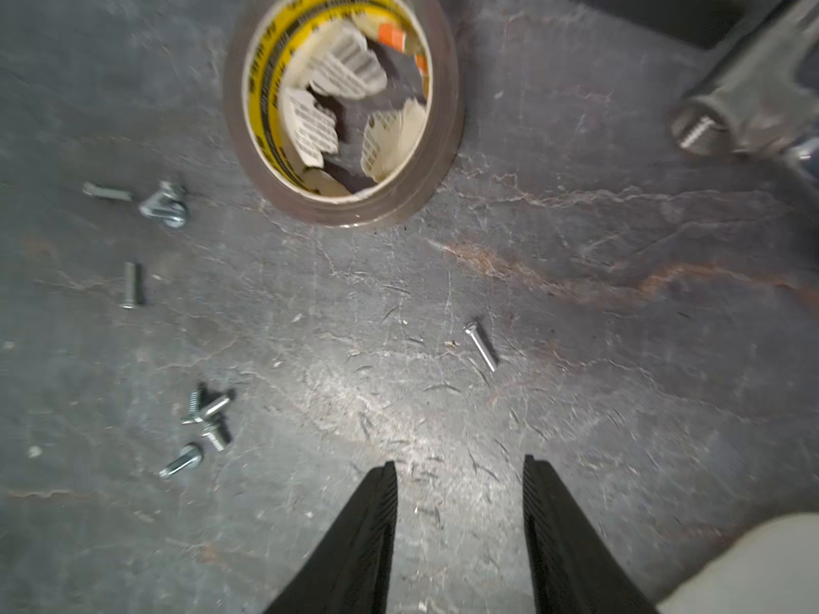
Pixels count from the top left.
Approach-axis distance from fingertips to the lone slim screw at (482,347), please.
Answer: 6.9 cm
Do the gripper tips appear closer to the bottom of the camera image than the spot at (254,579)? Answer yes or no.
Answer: no
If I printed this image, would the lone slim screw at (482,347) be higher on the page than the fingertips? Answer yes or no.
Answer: yes
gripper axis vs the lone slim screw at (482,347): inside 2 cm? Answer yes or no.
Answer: yes
